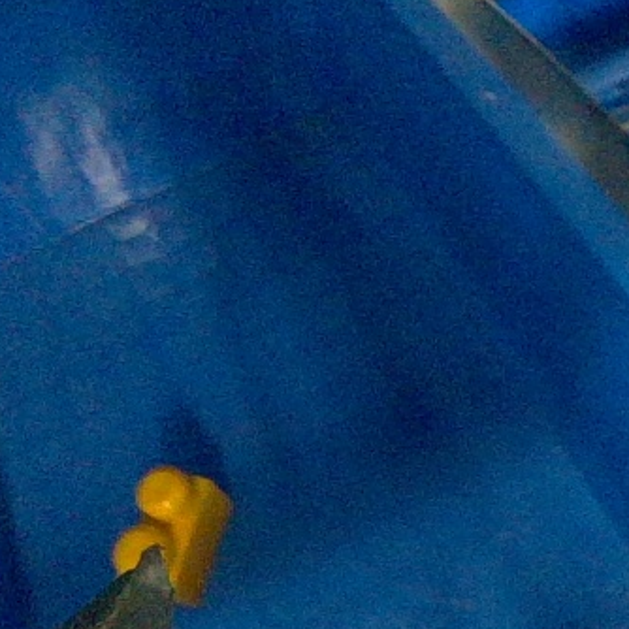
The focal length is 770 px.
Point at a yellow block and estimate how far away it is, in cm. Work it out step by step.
Location: (177, 530)
Edge pixels: (140, 520), (217, 550)
Size in the image = sqrt((217 - 140)**2 + (550 - 520)**2) = 83 px
Physical size ~ 4.4 cm
Depth = focal length * physical size / size in the image = 770 * 4.4 / 83 = 40.8 cm
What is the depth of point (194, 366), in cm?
48.6
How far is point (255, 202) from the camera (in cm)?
53.5
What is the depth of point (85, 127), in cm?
49.5
